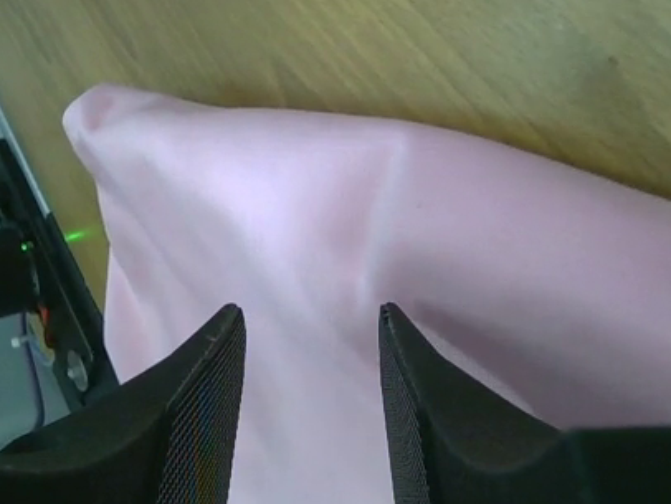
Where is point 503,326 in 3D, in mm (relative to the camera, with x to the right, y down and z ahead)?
(35, 16, 137)

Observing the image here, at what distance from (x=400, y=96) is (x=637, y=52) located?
0.07 meters

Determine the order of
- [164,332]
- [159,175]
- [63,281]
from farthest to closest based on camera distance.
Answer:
1. [63,281]
2. [164,332]
3. [159,175]

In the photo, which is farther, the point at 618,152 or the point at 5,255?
the point at 5,255

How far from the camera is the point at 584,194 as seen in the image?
13.0 cm

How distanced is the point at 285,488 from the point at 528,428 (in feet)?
0.54

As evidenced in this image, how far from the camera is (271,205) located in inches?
6.98

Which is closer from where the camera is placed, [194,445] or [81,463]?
[81,463]

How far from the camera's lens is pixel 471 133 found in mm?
173

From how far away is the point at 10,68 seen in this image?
0.44 metres

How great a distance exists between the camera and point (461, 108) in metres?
0.17

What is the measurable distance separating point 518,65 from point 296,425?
0.426 ft

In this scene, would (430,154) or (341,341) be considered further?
(341,341)

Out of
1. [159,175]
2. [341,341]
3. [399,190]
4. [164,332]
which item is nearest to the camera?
[399,190]

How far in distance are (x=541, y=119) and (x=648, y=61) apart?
28 mm

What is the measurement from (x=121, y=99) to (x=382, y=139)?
126 mm

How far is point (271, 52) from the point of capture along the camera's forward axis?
22.6 cm

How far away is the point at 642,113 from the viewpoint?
0.14 m

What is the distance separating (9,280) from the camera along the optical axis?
44.2 cm

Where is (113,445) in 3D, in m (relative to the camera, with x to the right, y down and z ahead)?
(-0.025, 0.022, 0.073)

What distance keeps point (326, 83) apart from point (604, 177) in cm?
9.6

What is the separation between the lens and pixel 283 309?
19.0cm

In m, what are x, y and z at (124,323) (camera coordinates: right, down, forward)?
(-0.090, 0.030, 0.277)
